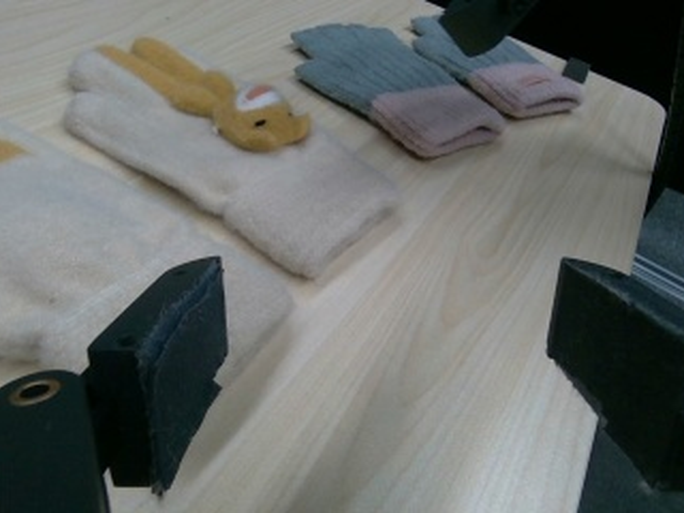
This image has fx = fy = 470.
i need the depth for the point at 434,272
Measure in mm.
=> 218 millimeters
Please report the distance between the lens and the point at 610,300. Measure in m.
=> 0.081 meters
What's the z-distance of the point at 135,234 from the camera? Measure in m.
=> 0.179 meters
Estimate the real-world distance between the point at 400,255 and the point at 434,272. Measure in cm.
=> 1.8 centimeters
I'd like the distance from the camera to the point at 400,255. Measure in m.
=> 0.222 meters
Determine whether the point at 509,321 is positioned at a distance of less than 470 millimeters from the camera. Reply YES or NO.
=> YES
